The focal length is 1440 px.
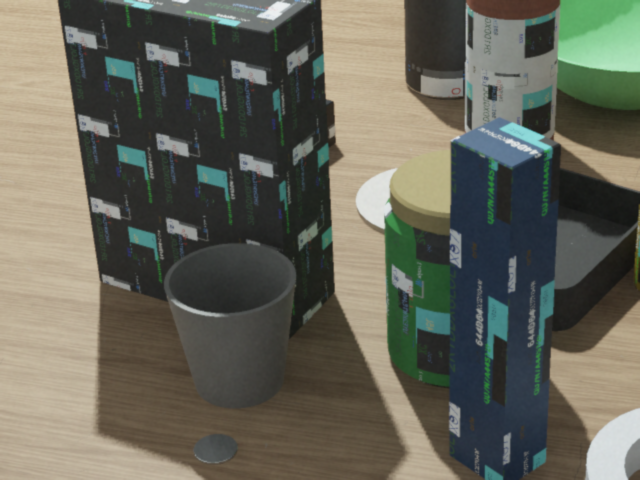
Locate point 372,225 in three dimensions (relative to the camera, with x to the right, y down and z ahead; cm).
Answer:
(3.8, -1.0, 103.7)

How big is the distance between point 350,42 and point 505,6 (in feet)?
0.974

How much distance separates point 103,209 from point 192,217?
7.4 cm

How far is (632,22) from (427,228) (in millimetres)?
522

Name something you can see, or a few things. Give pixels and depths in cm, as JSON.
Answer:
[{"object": "cup", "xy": [239, 341], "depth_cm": 83.2}]

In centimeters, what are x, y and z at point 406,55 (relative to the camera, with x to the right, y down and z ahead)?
(7.3, -15.5, 121.2)

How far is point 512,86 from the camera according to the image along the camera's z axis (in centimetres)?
107.0

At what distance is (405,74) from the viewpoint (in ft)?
4.025

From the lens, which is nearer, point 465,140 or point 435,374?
point 465,140

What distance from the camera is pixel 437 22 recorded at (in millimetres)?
1167

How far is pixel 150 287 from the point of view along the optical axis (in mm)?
970

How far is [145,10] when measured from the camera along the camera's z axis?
2.794 ft

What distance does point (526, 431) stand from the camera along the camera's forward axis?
31.00 inches

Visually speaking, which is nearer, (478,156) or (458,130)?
(478,156)

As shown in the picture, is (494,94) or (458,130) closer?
(494,94)

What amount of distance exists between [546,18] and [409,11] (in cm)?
16.4

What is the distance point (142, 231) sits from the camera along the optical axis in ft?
3.106

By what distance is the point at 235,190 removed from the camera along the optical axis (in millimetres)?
886
